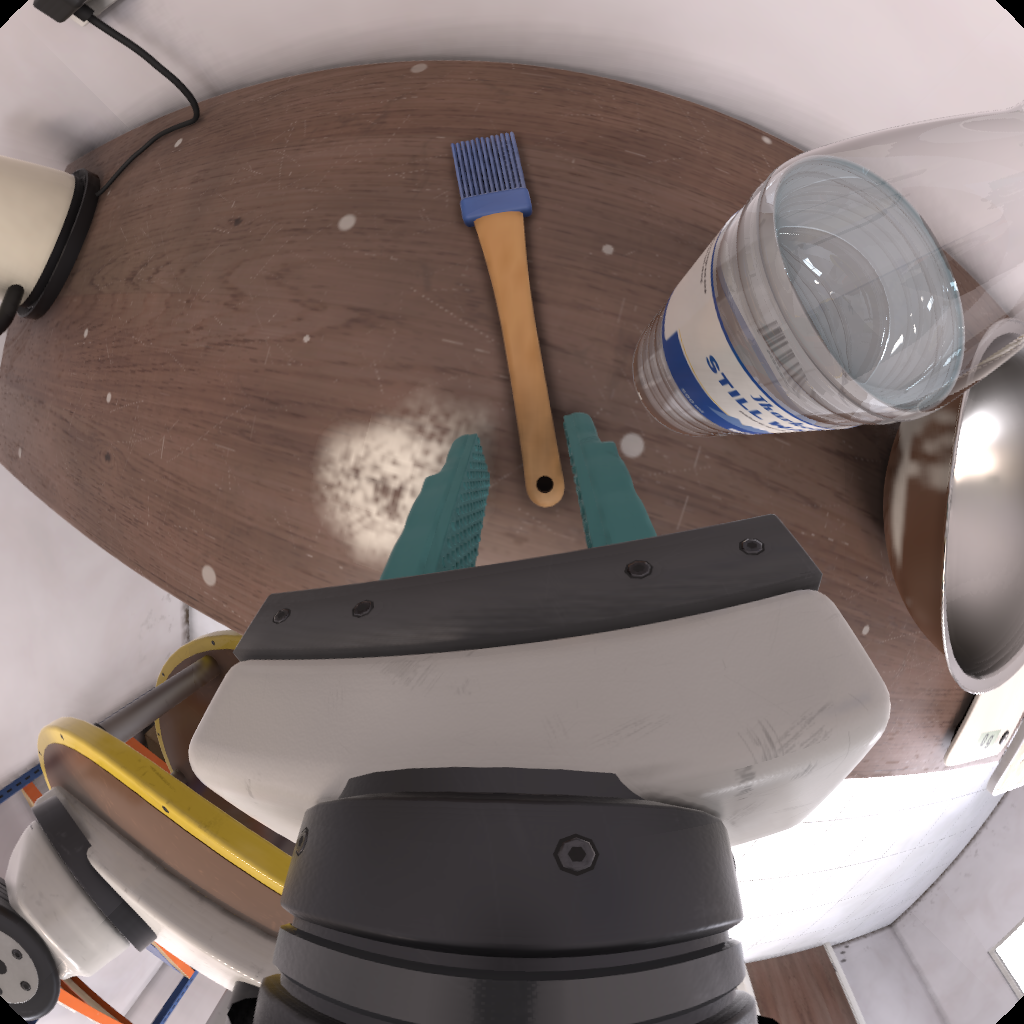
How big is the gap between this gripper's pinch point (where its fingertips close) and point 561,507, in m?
0.038

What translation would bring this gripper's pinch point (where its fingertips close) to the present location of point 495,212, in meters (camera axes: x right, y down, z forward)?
(-0.014, -0.123, -0.007)

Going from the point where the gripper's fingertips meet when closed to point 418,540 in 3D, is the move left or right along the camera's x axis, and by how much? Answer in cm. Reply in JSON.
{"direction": "left", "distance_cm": 3.1}

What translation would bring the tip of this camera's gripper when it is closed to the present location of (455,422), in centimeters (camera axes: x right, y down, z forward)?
(-3.4, -1.6, 2.0)

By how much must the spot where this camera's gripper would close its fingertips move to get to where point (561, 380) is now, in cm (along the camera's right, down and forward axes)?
(1.8, -3.6, 1.3)

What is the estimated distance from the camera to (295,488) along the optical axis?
0.215m

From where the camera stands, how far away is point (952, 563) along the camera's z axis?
17.2 centimetres

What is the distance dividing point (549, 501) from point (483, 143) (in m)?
0.201

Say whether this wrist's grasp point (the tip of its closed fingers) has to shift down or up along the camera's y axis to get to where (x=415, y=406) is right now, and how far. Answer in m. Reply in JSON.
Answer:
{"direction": "up", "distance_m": 0.025}

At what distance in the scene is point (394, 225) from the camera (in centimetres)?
19.1

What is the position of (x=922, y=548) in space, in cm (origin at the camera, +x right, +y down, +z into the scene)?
(17.5, 1.6, 12.0)

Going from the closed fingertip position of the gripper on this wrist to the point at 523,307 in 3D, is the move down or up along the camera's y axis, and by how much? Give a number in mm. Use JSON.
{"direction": "up", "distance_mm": 69}

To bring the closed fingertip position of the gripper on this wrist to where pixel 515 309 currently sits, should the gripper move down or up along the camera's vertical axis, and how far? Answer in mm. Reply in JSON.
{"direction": "up", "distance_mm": 68}

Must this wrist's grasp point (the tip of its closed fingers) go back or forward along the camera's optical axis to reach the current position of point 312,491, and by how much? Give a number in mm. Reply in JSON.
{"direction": "forward", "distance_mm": 31}

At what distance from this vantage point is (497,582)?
0.074 metres

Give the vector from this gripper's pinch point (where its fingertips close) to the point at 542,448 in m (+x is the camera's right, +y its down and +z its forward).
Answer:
(0.008, -0.002, 0.009)

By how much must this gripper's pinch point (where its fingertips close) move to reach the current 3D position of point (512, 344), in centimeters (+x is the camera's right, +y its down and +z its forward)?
(-0.6, -5.0, 0.4)

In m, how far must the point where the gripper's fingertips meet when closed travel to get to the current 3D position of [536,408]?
0.022
